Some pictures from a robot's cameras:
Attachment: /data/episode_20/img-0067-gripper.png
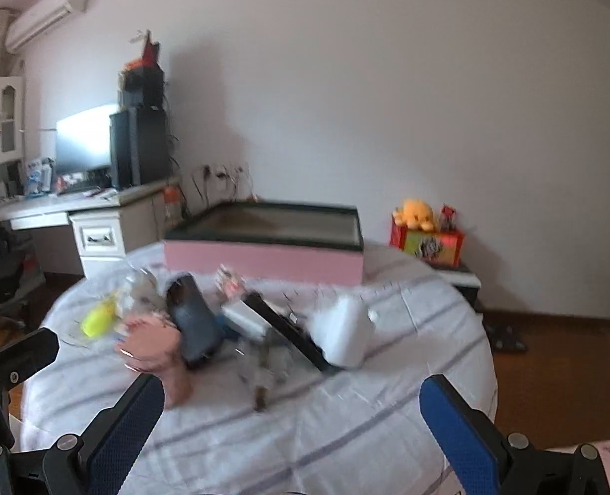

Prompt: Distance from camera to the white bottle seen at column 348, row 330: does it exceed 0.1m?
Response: yes

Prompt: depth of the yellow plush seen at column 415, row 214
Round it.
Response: 1.3m from the camera.

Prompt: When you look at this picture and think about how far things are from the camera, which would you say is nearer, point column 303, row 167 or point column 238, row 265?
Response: Point column 238, row 265 is closer.

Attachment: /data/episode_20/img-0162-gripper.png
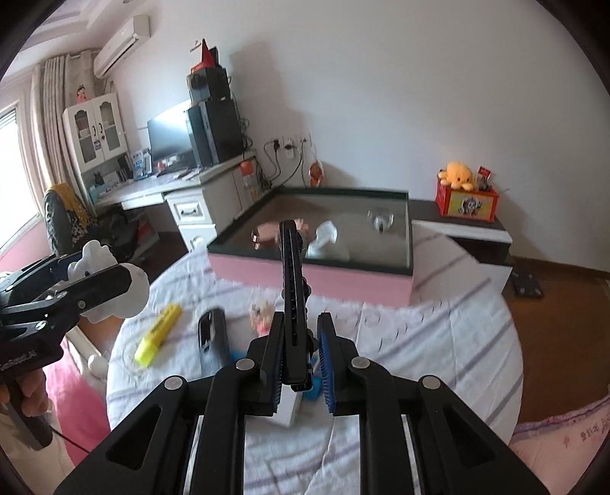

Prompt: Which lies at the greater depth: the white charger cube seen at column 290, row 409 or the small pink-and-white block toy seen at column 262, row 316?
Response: The small pink-and-white block toy, I'd say.

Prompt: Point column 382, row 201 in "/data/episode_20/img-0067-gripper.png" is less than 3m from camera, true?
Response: yes

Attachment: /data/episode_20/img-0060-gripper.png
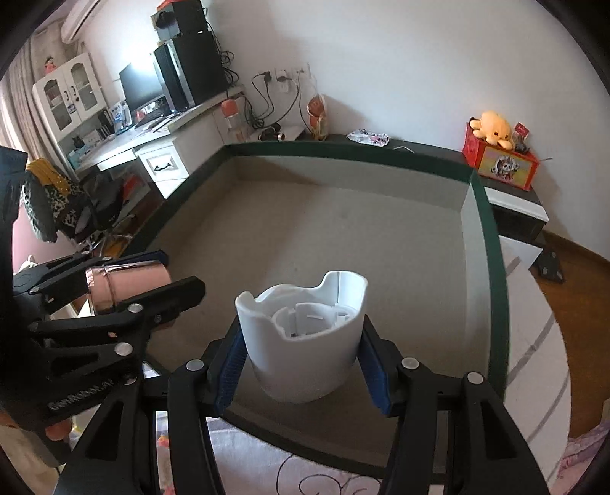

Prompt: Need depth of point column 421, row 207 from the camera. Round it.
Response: Maybe 0.2m.

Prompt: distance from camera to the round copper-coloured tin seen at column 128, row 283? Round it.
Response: It's about 0.1m away.

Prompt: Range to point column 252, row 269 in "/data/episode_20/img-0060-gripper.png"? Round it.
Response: Its depth is about 0.2m.

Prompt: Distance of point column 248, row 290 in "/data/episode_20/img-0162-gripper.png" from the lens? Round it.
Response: The depth is 0.3m.

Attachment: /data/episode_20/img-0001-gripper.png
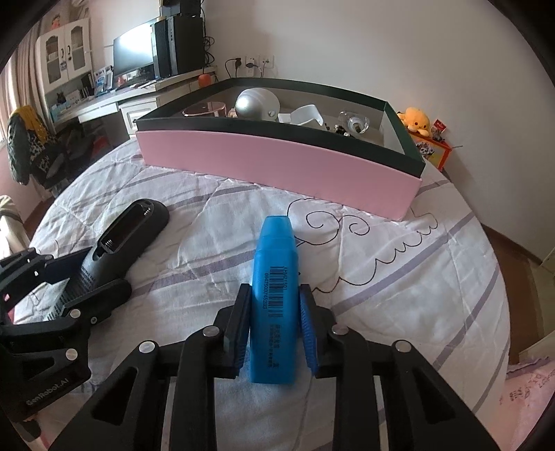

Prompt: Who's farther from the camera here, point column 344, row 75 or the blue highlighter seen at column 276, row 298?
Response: That would be point column 344, row 75.

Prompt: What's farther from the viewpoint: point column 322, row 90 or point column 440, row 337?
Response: Point column 322, row 90 is more distant.

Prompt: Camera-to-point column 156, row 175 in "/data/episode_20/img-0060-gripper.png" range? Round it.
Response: Roughly 0.9m.

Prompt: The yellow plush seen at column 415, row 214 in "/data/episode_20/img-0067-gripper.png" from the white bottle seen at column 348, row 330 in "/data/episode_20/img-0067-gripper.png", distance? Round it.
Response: About 1.2m apart.

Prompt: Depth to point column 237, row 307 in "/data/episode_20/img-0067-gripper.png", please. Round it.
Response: About 0.3m from the camera.

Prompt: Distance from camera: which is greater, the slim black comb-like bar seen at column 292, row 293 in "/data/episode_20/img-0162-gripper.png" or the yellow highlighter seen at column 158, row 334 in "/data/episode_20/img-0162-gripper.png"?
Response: That's the yellow highlighter.

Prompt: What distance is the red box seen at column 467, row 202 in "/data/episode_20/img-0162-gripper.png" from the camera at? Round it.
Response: About 0.9m from the camera.

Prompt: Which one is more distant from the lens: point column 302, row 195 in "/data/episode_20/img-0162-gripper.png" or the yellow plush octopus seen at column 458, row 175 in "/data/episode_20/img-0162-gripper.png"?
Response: It's the yellow plush octopus seen at column 458, row 175 in "/data/episode_20/img-0162-gripper.png".

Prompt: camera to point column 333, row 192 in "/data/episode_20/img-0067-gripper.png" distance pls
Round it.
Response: About 1.5m from the camera.

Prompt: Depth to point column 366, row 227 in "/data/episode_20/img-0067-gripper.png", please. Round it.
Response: Approximately 1.5m.

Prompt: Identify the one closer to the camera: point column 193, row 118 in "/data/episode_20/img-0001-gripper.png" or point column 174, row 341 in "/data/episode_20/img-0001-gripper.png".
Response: Closer: point column 174, row 341 in "/data/episode_20/img-0001-gripper.png"

